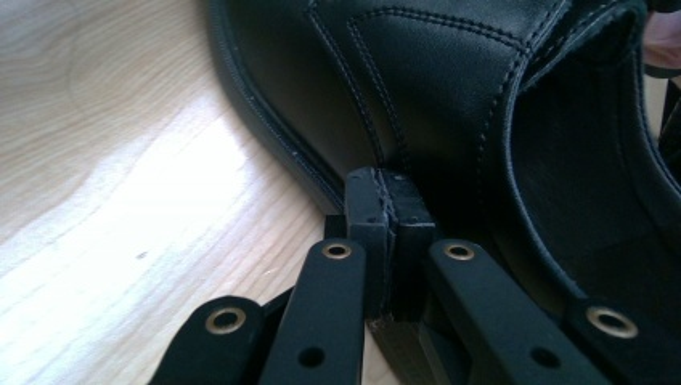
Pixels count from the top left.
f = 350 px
measured distance the surface at <76, 106> to the surface at <76, 132>	1 centimeter
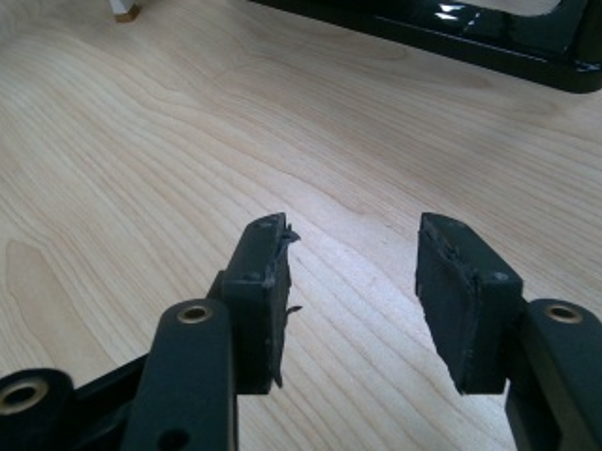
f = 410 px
measured distance the surface at <281, 162> to the surface at <429, 46>	10 centimeters
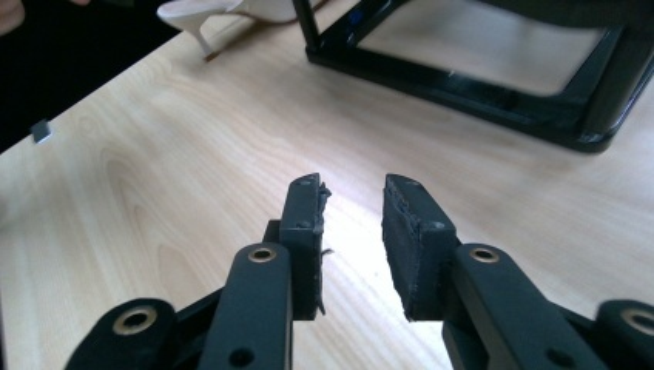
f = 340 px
measured distance the surface at <259, 255> to the surface at <509, 224>	17 centimeters
